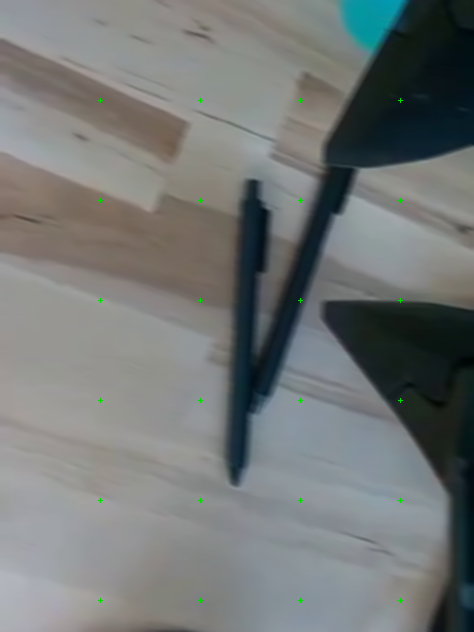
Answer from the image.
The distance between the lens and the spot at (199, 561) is eleven inches.
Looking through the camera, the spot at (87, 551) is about ten inches away.
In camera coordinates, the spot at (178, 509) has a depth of ten inches.
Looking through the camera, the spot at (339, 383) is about eleven inches away.
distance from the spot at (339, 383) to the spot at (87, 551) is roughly six inches
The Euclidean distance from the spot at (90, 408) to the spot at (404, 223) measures seven inches.
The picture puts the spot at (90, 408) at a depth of ten inches.
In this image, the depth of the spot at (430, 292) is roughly eleven inches.
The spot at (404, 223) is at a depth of ten inches.
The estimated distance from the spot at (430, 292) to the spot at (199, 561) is seven inches.
